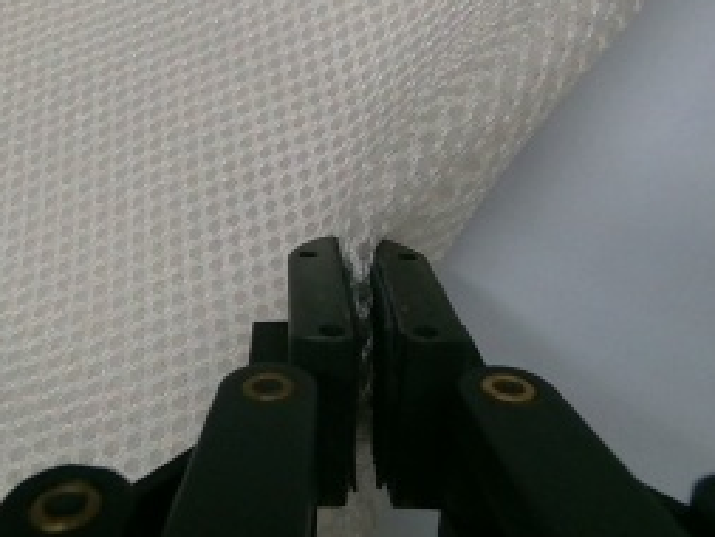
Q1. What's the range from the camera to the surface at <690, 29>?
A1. 13.6 centimetres

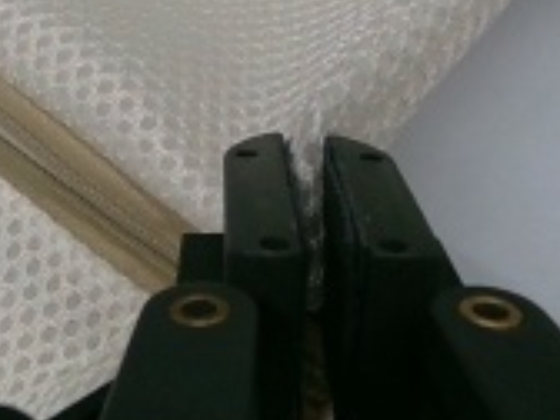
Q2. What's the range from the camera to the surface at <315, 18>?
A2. 16.0 centimetres

